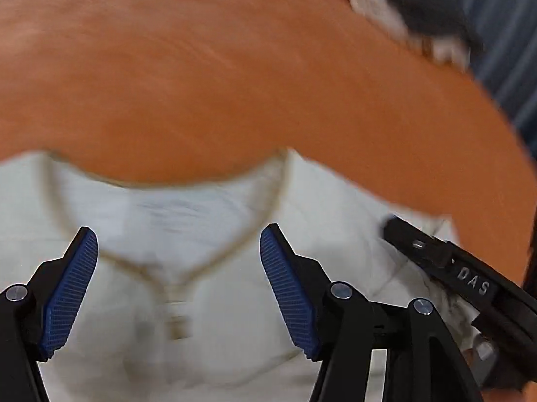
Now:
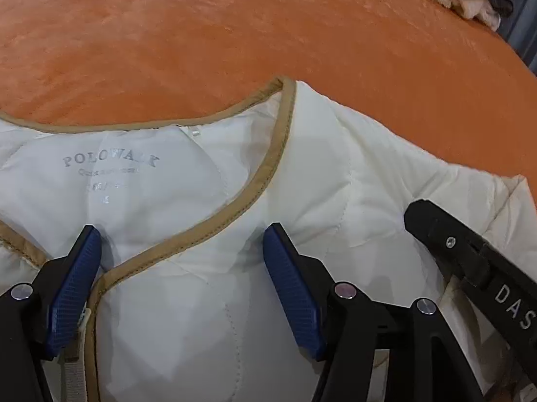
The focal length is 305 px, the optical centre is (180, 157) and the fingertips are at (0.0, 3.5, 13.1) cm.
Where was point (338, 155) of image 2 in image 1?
[321, 200]
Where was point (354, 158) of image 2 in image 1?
[332, 202]
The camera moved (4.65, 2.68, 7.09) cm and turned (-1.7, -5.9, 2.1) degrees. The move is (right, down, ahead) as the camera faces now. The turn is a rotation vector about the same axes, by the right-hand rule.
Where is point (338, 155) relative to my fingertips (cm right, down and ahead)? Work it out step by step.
In image 1: (321, 200)
Lens distortion: too large to triangulate
Depth ≈ 13.4 cm
Right of the camera ≈ 7.7 cm
Down from the camera ≈ -0.1 cm
Offset = (right, down, depth) - fingertips = (7.7, -0.1, 13.4) - (0.0, 3.5, 13.1) = (7.7, -3.6, 0.3) cm
Between the fingers? no
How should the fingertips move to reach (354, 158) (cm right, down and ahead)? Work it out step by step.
In image 1: (332, 202)
Lens distortion: too large to triangulate
Depth ≈ 13.6 cm
Right of the camera ≈ 8.8 cm
Down from the camera ≈ 0.1 cm
Offset = (right, down, depth) - fingertips = (8.8, 0.1, 13.6) - (0.0, 3.5, 13.1) = (8.8, -3.4, 0.5) cm
Between the fingers? no
